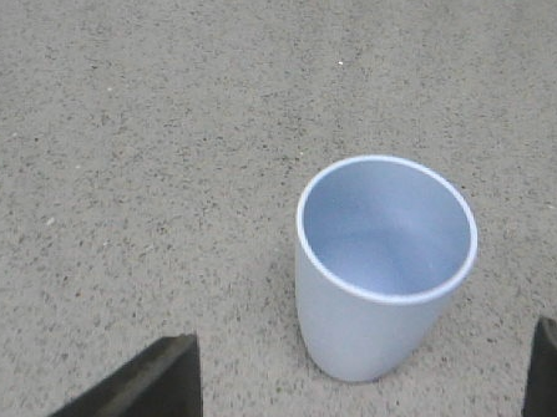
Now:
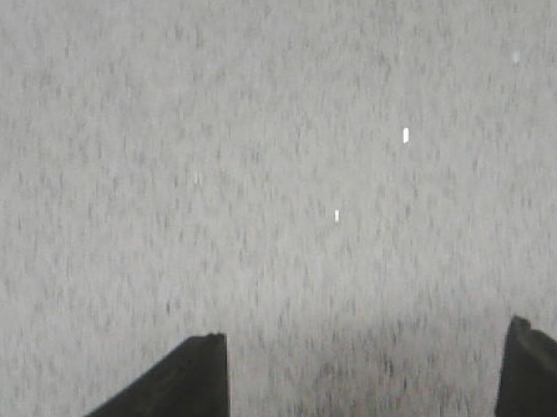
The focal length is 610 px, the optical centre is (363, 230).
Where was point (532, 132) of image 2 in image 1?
hidden
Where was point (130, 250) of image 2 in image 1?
[25, 302]
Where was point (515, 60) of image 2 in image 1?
hidden
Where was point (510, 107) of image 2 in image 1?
hidden
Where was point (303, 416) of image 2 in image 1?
out of view
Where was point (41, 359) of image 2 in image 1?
out of view
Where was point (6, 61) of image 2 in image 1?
out of view
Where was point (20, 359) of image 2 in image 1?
out of view
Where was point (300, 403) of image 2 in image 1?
out of view
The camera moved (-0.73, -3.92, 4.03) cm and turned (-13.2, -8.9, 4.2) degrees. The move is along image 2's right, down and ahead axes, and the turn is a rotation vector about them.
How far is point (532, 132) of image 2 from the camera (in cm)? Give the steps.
Same point in image 1: hidden, so can't triangulate
Depth ~ 33.4 cm
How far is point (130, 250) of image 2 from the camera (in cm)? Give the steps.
Same point in image 1: (25, 302)
Lens distortion: small
With the camera's turn undone = (25, 302) rotated by (13.2, 8.9, -4.2) degrees = (142, 180)
Parallax in y = 180 - 250 = -70 px
Pixels from centre = 180 - 230 = -50 px
Depth = (focal length * move down - pixels from centre * move ahead) / parallax = (610 * (-3.92) - (-50) * 4.03) / (-70) = (-2391.2 - (-201.5)) / (-70) = -2189.7 / (-70) = 31.3 cm
